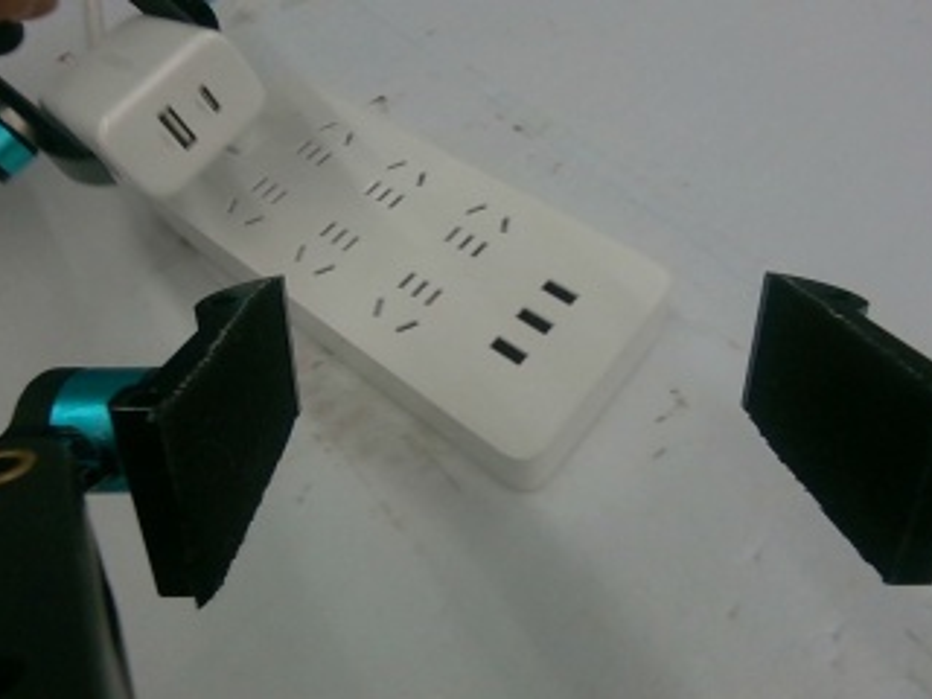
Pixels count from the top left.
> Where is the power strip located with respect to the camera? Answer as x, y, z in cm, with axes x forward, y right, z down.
21.6, 0.3, -1.7
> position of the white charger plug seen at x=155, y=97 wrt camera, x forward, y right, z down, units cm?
18.4, -9.2, -7.4
